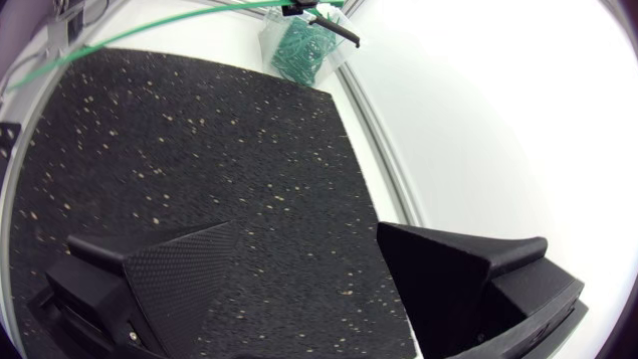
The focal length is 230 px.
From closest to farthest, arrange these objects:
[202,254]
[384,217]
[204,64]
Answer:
[202,254] < [204,64] < [384,217]

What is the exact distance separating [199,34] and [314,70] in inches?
11.62

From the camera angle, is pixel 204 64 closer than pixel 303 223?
No

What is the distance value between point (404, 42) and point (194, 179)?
23.35 inches

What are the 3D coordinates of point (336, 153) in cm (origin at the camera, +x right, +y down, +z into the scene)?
(3.3, -4.9, 43.2)

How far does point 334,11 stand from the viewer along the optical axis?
19.59 inches

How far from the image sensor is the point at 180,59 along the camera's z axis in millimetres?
320

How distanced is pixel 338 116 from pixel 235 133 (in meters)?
0.26

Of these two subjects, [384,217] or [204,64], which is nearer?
[204,64]

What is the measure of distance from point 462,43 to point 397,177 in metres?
0.35

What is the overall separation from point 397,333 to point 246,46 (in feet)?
2.23

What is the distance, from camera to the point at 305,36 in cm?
38.6

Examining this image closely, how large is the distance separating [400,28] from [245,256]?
0.66 metres

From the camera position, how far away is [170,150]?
249mm

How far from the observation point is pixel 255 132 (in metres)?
0.35

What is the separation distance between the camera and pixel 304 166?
1.216ft

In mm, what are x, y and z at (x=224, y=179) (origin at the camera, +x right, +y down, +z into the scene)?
(-122, 1, 279)

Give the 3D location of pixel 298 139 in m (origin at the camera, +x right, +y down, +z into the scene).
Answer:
(-0.035, -0.070, 0.395)

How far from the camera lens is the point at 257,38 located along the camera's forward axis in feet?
1.72

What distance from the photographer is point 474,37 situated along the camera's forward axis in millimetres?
345

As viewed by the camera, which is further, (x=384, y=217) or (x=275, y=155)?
(x=384, y=217)

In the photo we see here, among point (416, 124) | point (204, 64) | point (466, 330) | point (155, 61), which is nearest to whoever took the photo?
point (466, 330)

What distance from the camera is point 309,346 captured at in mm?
227
